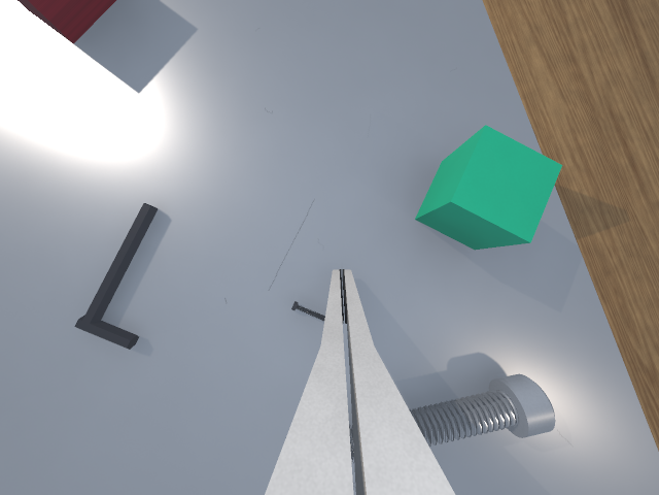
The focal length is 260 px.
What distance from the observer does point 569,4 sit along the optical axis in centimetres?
88.0

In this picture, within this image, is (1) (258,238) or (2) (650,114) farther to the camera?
(2) (650,114)

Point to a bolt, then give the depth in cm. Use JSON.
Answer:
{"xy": [308, 311], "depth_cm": 13.3}

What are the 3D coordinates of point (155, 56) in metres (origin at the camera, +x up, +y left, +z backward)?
(0.104, 0.095, -0.143)

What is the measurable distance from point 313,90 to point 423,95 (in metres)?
0.06

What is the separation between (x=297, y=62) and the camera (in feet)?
0.49

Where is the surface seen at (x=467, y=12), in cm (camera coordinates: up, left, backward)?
(14.2, -8.4, -15.9)

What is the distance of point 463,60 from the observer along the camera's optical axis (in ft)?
0.51

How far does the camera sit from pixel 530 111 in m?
0.83

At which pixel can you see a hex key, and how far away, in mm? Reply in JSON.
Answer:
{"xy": [113, 283], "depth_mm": 126}

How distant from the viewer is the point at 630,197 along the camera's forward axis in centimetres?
83.4

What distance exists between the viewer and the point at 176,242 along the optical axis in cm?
13.5

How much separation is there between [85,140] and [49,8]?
60 mm

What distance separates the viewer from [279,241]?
139mm

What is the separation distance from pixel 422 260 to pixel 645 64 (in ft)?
4.59

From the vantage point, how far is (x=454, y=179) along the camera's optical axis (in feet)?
0.38

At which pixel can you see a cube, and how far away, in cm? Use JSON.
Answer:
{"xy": [489, 192], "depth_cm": 10.9}

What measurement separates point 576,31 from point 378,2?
1.22m

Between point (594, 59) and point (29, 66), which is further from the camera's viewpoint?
point (594, 59)
